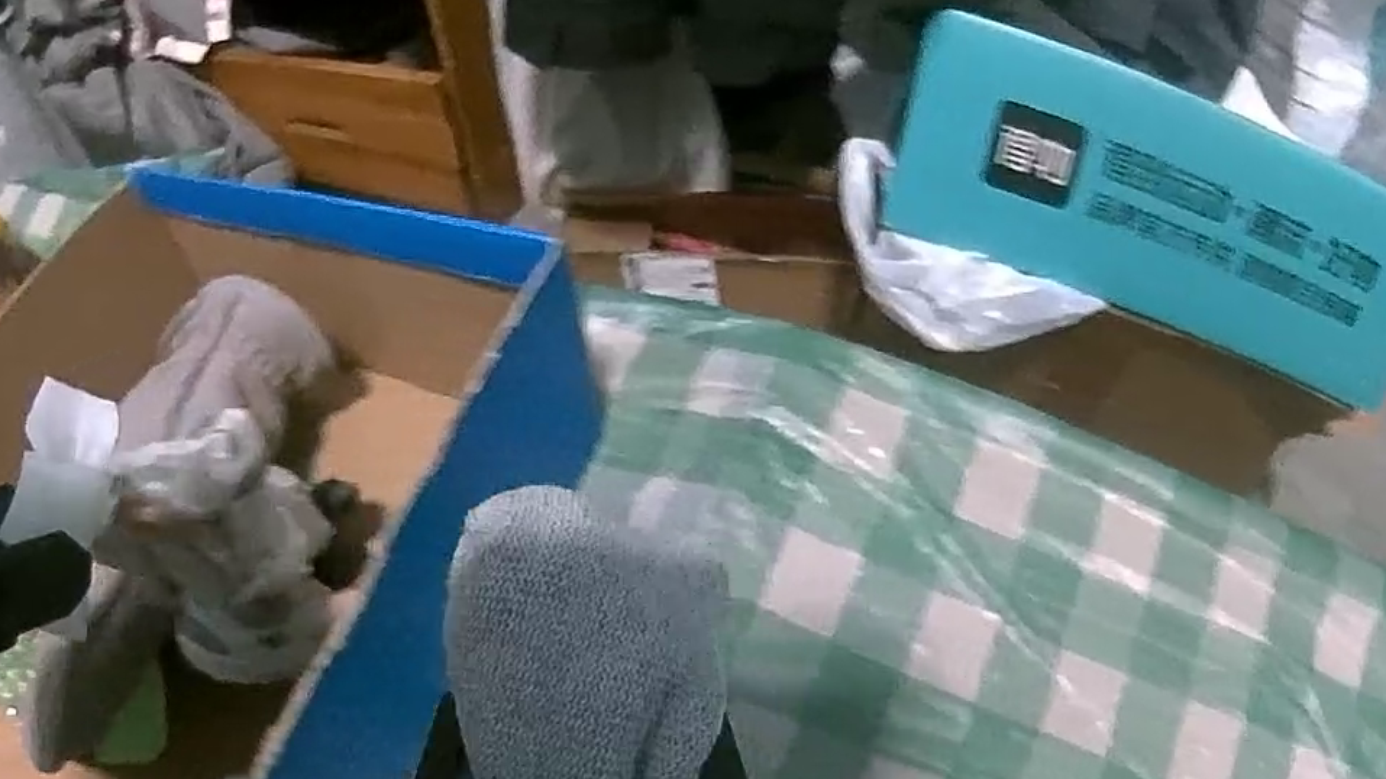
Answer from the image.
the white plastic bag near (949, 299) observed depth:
0.46 metres
